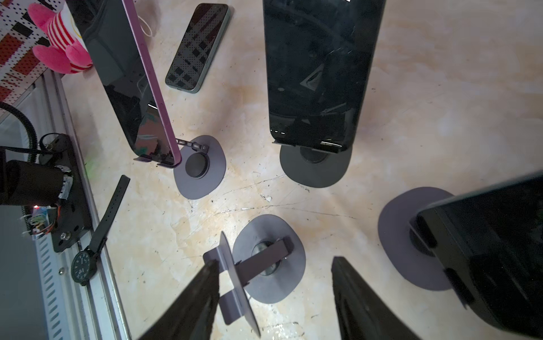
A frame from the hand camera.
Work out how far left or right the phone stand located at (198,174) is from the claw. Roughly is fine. 4 in to the left
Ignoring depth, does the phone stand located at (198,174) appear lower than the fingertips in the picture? no
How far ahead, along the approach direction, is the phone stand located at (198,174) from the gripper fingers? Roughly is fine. 7 in
